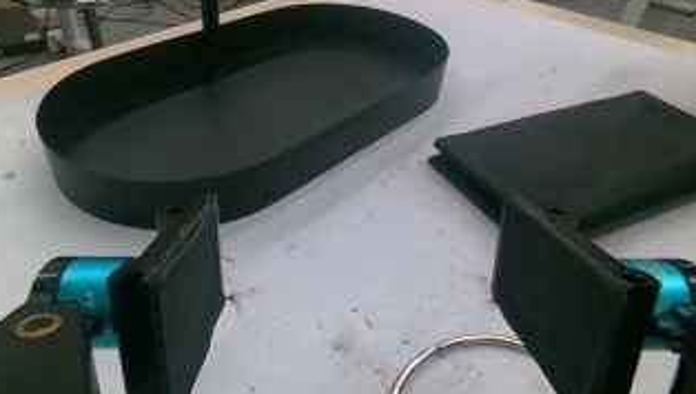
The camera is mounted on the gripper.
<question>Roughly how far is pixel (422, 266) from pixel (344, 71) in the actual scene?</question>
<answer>approximately 21.3 centimeters</answer>
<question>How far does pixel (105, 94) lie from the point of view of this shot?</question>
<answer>approximately 31.0 centimeters</answer>
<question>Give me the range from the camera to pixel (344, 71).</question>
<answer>approximately 39.2 centimeters</answer>
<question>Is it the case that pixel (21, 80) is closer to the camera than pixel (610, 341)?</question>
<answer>nope</answer>
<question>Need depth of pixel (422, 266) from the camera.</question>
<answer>approximately 23.0 centimeters</answer>
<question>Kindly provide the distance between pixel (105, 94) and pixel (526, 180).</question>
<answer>approximately 26.5 centimeters</answer>
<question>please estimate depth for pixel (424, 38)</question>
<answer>approximately 39.6 centimeters</answer>
